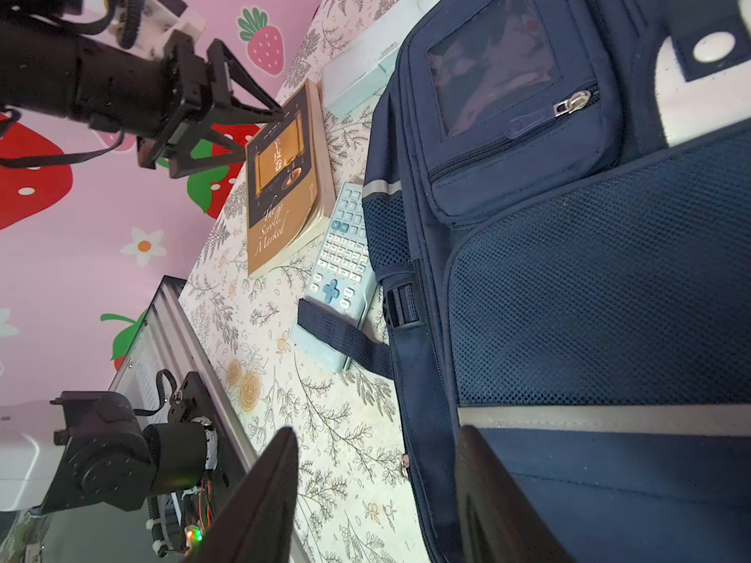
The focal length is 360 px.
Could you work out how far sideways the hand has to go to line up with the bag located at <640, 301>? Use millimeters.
113 millimeters to the right
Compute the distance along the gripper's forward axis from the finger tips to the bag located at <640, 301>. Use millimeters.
62 millimeters
